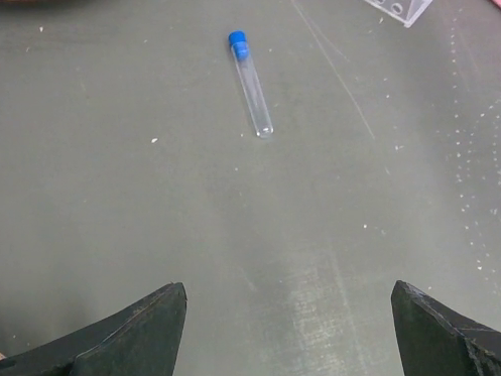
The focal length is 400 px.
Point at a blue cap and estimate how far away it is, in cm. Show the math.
Pixel: (237, 37)
Endpoints: (235, 32), (242, 59)
Apparent size = √((242 − 235)² + (59 − 32)²) = 28 px
Real size ≈ 2.1 cm
Depth = focal length × real size / apparent size = 400 × 2.1 / 28 = 30.0 cm
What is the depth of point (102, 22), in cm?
28.0
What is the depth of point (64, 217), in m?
0.247
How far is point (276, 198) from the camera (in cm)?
29.3
